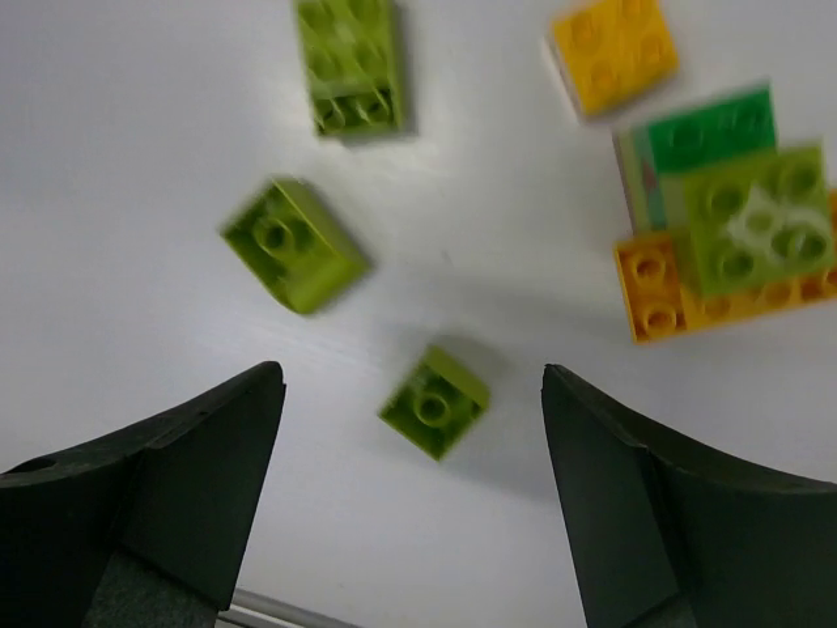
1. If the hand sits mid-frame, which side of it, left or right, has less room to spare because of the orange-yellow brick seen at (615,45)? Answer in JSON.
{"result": "right"}
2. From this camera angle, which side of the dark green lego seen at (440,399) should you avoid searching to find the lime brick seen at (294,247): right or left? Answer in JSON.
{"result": "right"}
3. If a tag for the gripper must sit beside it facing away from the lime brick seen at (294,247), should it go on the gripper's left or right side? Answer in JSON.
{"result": "right"}
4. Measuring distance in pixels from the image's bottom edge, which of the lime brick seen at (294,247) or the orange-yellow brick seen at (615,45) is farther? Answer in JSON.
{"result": "the orange-yellow brick"}
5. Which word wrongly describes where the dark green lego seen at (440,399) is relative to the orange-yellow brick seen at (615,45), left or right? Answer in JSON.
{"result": "right"}
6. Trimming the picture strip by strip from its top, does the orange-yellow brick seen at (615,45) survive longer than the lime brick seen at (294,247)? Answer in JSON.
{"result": "no"}
